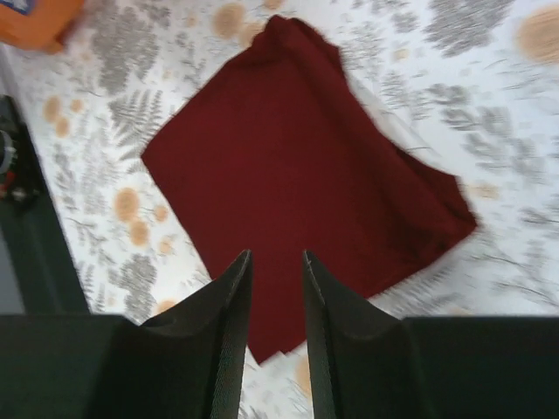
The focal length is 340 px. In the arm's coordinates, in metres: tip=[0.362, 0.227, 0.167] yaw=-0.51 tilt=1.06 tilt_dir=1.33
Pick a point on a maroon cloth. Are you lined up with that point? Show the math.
Maroon cloth: pixel (272, 165)
Where the gripper would land if lowered vertically: (354, 257)
Gap right in the image ≈ -0.073 m
Gap up in the image ≈ 0.084 m
Image right, in the arm's axes = (cos(yaw), sin(yaw)) = (cos(-0.51), sin(-0.51)) = (0.873, -0.488)
Image up, in the arm's axes = (-sin(yaw), cos(yaw)) = (0.488, 0.873)
Move = gap right · image right + gap up · image up = -0.073 · (0.873, -0.488) + 0.084 · (0.488, 0.873) = (-0.023, 0.109) m
Goal = tip + move = (0.362, 0.227) + (-0.023, 0.109) = (0.339, 0.336) m
Distance to move = √((-0.023)² + 0.109²) = 0.111 m
Lined up (within 0.02 m)? 0.111 ≥ 0.02, so no
